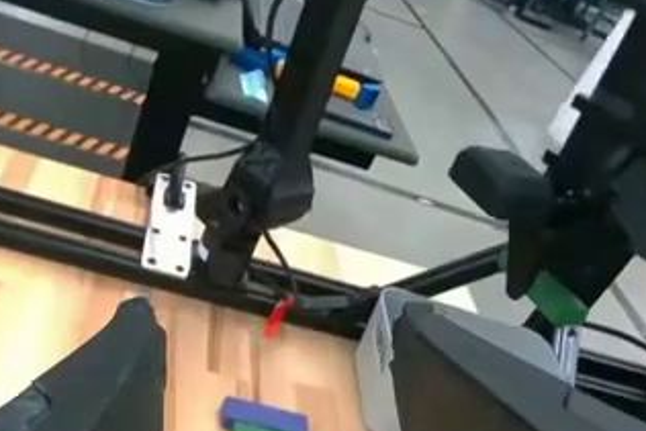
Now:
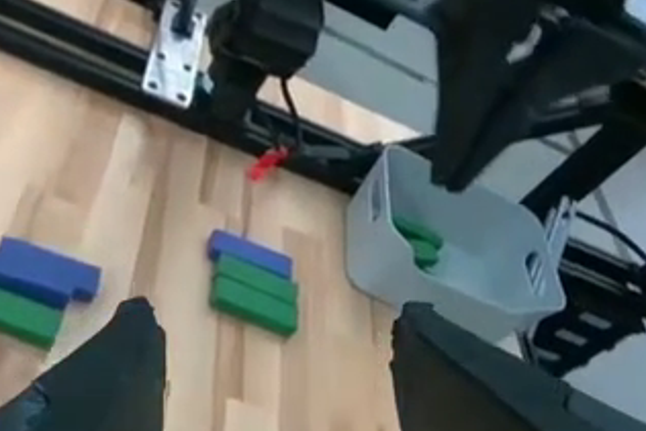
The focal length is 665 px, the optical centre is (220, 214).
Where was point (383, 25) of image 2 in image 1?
[365, 166]
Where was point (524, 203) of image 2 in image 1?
[527, 325]
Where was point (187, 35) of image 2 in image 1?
[179, 207]
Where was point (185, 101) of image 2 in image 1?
[183, 271]
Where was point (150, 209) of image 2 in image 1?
hidden
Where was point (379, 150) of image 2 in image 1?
[377, 293]
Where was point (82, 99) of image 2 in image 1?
[86, 283]
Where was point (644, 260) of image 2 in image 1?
out of view
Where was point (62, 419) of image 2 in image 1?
on the gripper
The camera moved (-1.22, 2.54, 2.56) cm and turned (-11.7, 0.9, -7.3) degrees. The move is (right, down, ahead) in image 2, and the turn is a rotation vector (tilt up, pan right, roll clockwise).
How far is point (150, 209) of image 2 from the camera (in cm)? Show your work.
In image 1: hidden, so can't triangulate
Estimated depth ≈ 57.2 cm
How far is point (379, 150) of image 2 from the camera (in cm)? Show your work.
In image 1: (377, 293)
Lens distortion: small
Without the rotation = (377, 293) rotated by (11.7, -0.9, 7.3) degrees = (362, 176)
Shift in y = 176 - 150 = 26 px
Pixels from centre = 176 - 214 = -38 px
Depth = (focal length × move down - pixels from centre × move ahead) / shift = (665 × 2.54 - (-38) × 2.56) / 26 = (1689.1 - (-97.28)) / 26 = 1786.38 / 26 = 68.7 cm
